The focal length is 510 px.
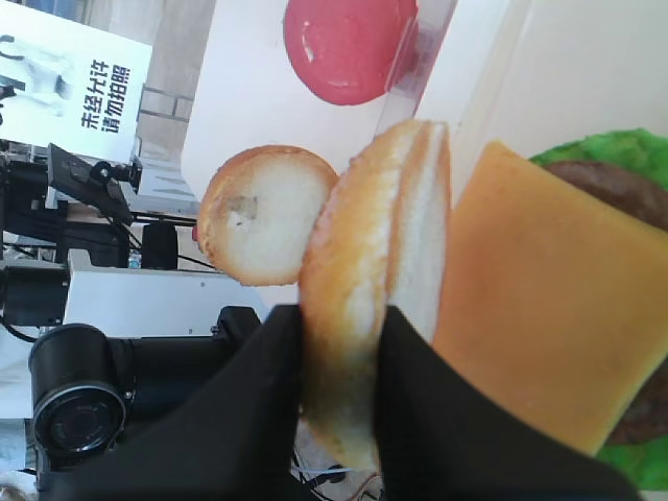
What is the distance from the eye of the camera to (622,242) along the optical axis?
14.4 cm

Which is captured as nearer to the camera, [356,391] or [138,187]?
[356,391]

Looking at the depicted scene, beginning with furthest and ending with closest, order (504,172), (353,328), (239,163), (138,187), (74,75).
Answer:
(74,75) → (138,187) → (239,163) → (504,172) → (353,328)

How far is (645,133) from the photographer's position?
168 mm

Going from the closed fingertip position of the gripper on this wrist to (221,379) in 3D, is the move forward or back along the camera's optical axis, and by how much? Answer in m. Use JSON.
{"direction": "back", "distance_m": 0.037}

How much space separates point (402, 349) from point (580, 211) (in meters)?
0.090

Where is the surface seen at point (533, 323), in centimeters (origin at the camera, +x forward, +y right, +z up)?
(16.4, 6.3, -2.8)

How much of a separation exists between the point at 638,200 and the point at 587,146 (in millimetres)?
39

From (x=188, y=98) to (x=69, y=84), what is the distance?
2.546ft

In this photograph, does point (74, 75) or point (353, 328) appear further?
point (74, 75)

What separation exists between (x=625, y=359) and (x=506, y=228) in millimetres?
53

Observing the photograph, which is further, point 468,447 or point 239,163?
point 239,163

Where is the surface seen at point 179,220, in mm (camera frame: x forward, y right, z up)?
(2802, -867, 76)

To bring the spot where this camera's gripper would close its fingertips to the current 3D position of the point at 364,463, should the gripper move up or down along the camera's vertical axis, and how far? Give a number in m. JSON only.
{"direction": "down", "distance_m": 0.027}

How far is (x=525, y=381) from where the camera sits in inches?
6.53

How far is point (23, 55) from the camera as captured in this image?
251.6 cm

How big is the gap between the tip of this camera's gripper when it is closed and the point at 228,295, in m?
0.965

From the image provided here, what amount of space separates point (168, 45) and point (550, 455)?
3.728 meters

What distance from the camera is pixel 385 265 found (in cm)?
10.6

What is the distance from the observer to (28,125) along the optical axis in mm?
2687

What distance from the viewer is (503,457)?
61 mm

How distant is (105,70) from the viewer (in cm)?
269.5

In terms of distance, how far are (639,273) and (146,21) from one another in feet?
13.469

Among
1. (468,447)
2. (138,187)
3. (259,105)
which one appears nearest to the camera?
(468,447)

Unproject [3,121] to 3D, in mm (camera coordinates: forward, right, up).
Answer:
(2632, -1708, 579)

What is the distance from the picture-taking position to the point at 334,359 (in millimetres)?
106

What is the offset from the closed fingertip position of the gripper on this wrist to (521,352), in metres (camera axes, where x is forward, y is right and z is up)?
(0.045, 0.061, -0.013)
